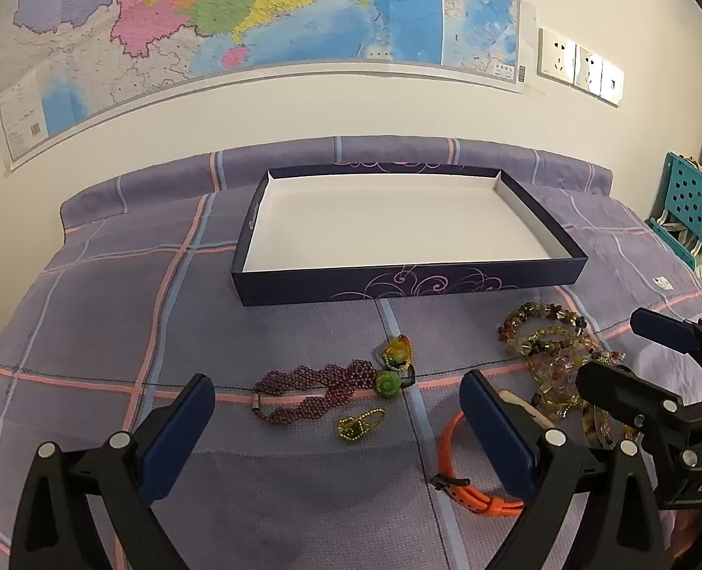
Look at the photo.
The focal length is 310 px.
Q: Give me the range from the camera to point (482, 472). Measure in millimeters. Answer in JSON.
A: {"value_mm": 125}
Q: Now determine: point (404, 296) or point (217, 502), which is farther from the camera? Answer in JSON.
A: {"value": "point (404, 296)"}
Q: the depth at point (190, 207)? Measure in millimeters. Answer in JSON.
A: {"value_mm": 320}
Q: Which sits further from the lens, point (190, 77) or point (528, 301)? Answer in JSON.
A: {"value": "point (190, 77)"}
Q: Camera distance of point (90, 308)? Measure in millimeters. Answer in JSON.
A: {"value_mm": 197}
